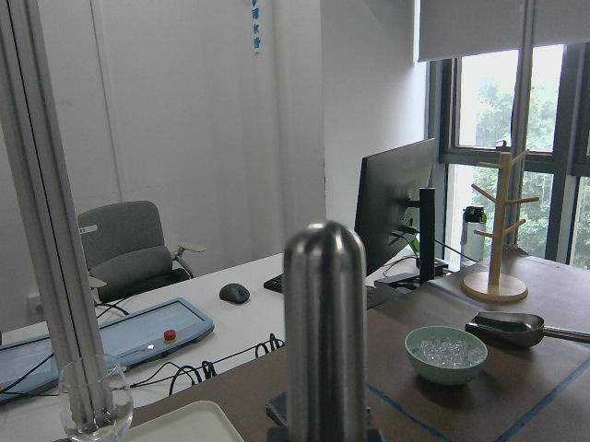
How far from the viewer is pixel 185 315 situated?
1189mm

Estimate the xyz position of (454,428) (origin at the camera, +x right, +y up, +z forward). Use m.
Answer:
(0.239, -0.308, 0.640)

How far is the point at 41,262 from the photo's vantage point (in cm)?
57.6

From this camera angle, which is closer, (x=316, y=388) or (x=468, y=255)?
(x=316, y=388)

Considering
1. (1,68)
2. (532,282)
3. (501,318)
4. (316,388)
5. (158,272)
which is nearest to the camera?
(316,388)

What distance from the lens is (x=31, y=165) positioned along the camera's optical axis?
55.4 cm

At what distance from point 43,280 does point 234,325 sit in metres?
0.644

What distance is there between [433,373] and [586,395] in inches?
9.77

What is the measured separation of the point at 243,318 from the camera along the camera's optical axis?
3.953ft

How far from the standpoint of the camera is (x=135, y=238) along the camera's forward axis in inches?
85.38

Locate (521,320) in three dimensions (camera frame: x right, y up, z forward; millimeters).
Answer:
(443, -191, 840)

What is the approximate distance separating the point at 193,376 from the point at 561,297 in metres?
0.864

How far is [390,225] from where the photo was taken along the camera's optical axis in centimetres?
115.7

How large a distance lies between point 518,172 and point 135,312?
1.142 m

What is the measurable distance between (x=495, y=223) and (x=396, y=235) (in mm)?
271

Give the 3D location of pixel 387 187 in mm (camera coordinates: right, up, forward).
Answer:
(235, 92, 1093)

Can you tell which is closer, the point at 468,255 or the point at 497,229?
the point at 497,229

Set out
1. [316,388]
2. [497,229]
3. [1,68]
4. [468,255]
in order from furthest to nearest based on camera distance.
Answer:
[468,255]
[497,229]
[1,68]
[316,388]

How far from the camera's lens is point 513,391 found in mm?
712

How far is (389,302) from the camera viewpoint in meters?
1.036

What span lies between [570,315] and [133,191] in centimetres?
216.1

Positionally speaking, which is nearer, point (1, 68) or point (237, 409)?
point (1, 68)

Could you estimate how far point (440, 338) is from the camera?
794 millimetres
